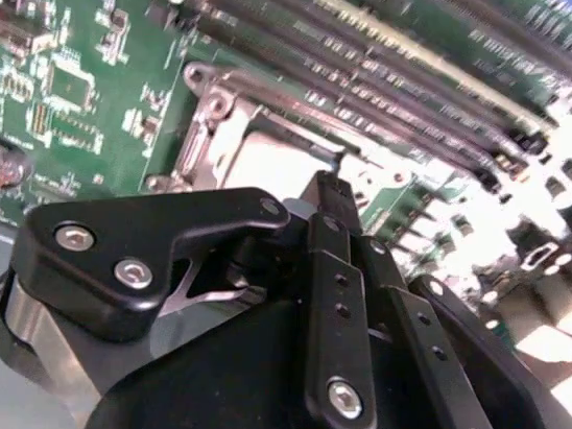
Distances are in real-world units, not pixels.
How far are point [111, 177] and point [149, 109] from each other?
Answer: 0.042 m
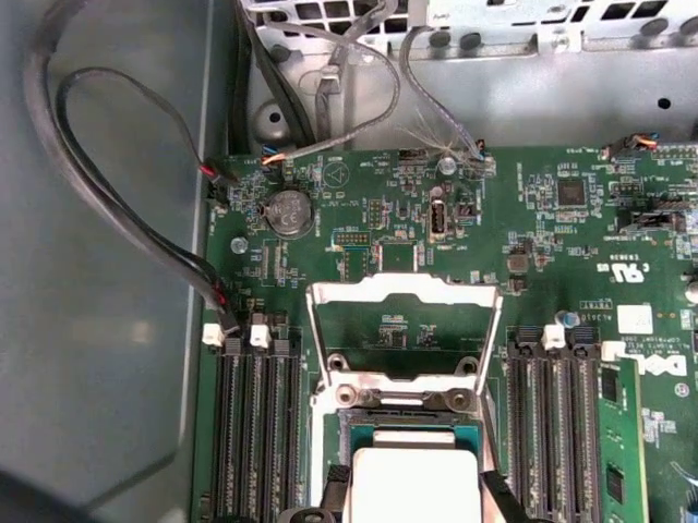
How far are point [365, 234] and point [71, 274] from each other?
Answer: 0.113 m
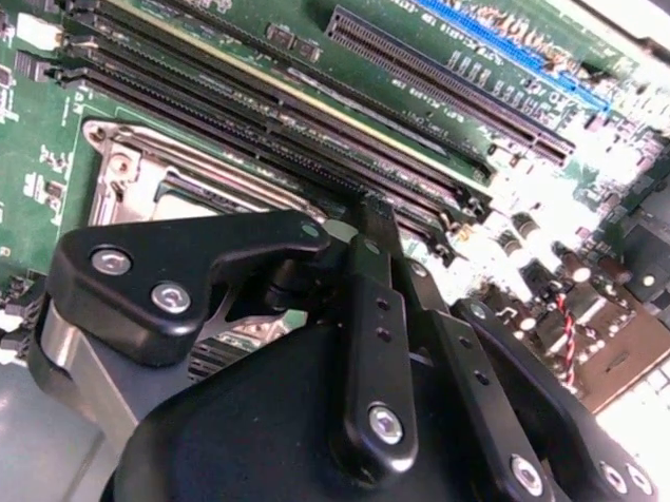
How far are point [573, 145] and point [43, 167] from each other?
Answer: 0.186 m
